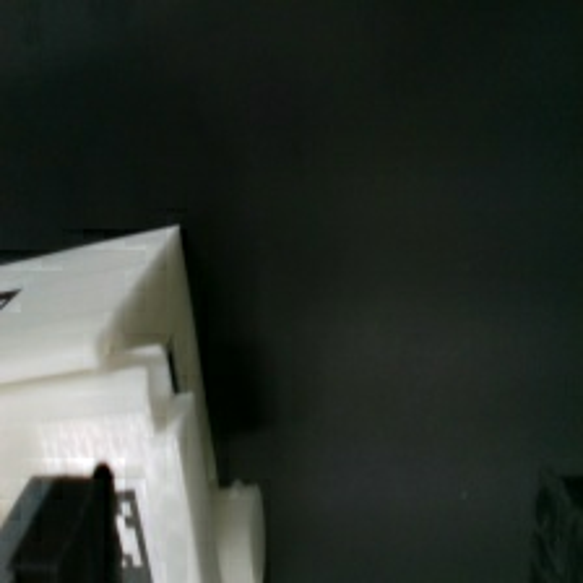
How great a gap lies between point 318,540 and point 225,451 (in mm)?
47

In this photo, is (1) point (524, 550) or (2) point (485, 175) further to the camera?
(1) point (524, 550)

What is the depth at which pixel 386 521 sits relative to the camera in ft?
0.57

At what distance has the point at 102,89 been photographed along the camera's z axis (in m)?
0.15

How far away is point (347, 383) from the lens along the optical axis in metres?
0.16

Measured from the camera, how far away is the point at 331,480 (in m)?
0.17

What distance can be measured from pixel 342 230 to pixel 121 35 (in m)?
0.09

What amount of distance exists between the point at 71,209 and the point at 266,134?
3.13 inches

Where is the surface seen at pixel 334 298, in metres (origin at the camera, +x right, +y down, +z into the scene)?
(0.015, 0.002, 0.157)

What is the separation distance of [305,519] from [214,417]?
0.154 ft

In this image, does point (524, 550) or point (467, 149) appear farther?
point (524, 550)

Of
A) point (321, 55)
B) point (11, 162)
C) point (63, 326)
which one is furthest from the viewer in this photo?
point (11, 162)

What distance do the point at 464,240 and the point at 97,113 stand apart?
13.6 cm

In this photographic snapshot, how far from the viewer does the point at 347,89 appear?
0.461 feet

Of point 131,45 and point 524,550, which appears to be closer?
point 131,45

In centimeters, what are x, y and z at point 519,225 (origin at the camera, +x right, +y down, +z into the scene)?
(7.8, -1.2, 14.3)

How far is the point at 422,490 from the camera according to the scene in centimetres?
17.0

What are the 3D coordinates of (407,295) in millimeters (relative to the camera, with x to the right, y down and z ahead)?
(42, 2, 153)

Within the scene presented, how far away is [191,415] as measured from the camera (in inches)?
4.50

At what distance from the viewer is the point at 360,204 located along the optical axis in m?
0.15

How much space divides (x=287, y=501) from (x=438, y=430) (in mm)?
65

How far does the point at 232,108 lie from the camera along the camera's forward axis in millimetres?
146

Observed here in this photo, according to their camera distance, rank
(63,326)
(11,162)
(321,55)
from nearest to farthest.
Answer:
1. (63,326)
2. (321,55)
3. (11,162)
